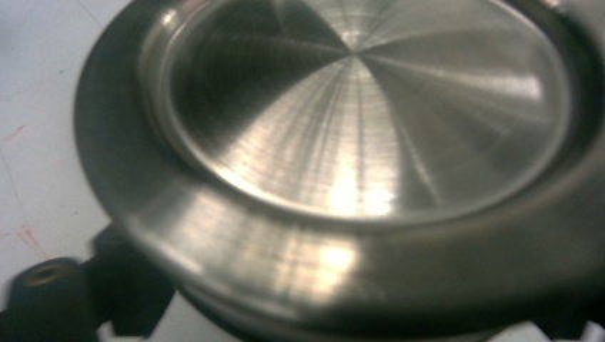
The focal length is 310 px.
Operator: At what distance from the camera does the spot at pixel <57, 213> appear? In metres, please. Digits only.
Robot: 0.152
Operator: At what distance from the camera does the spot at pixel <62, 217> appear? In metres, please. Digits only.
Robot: 0.150
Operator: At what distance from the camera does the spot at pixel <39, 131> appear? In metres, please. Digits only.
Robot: 0.184
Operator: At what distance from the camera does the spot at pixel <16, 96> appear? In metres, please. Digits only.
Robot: 0.203
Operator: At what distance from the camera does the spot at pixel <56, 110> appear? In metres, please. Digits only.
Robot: 0.194
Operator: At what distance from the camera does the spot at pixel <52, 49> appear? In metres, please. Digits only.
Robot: 0.232
